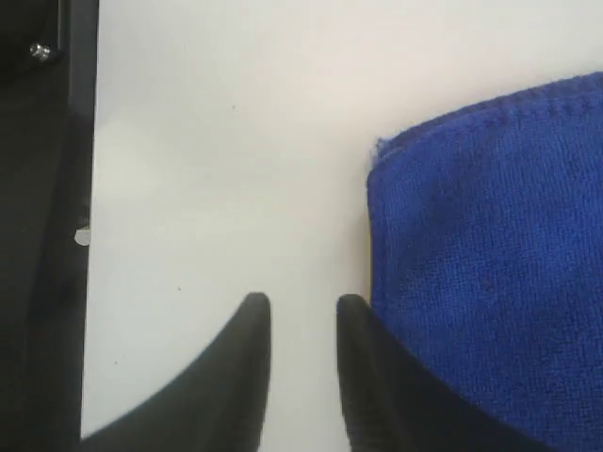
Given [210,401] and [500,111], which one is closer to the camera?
[210,401]

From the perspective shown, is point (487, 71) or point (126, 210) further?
point (126, 210)

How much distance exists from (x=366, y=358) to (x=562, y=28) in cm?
12.6

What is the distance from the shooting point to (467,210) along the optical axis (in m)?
0.15

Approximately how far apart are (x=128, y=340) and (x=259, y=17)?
150 millimetres

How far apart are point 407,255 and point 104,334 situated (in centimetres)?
13.9

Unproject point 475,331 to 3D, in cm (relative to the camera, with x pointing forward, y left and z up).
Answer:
(14.5, -5.4, -3.9)

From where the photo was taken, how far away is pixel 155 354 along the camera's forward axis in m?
0.20

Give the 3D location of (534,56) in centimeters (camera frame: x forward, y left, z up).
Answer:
(15.2, -7.6, 4.9)

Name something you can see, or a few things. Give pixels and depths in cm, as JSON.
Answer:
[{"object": "towel", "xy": [490, 245], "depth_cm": 14.6}, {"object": "dark strip", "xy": [38, 236], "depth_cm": 25.2}]

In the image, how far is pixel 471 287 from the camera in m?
0.15

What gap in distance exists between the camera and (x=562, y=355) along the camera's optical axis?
0.13 m

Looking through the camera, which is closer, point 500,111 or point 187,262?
point 500,111

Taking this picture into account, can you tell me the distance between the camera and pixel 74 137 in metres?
0.23

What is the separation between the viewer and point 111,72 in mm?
233

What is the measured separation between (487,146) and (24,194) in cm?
23.3

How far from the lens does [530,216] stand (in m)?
0.14

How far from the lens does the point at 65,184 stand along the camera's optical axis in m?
0.24
